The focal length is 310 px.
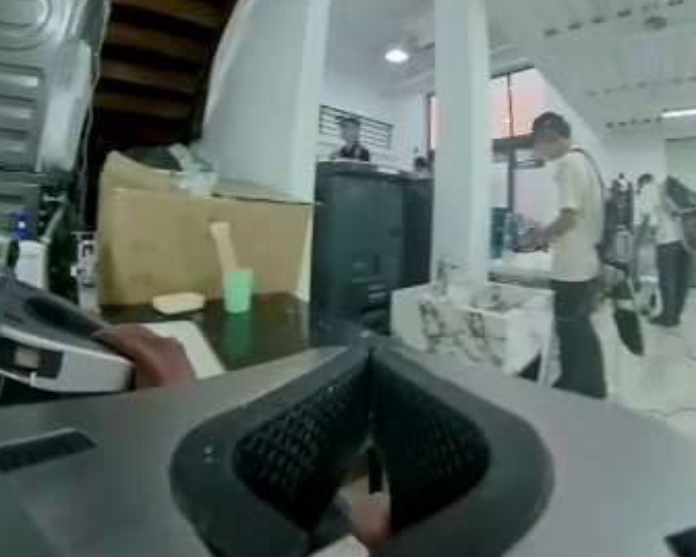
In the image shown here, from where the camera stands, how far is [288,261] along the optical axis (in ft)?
2.991

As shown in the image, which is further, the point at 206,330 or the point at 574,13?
the point at 574,13

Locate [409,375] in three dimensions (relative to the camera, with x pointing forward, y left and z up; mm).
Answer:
(100, -19, -31)

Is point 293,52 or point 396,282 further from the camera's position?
point 396,282

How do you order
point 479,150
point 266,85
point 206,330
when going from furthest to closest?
point 479,150 → point 266,85 → point 206,330

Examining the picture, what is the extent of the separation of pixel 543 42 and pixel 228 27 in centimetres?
289.5

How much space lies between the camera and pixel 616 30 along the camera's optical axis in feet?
5.202

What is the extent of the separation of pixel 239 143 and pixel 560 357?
208.4 cm

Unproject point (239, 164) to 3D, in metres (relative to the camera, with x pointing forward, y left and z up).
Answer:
(1.559, 0.595, 0.586)

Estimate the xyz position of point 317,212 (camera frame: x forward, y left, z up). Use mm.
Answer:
(1436, 143, 304)

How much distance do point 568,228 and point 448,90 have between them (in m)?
0.961

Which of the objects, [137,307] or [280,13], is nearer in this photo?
[137,307]

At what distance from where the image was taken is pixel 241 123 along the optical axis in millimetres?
1547

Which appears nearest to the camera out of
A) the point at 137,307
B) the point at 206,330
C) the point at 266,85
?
the point at 206,330

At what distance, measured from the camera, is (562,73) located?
2.515m

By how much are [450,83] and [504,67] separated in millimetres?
6354

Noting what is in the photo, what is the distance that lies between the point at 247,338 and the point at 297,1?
1.381 meters

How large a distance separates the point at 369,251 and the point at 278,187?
554 millimetres

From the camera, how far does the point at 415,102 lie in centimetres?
738.9

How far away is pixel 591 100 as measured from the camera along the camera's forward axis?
3.182 m

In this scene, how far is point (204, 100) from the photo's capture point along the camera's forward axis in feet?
7.180

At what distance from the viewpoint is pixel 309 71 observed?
40.48 inches

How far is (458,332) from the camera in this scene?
38.40 inches
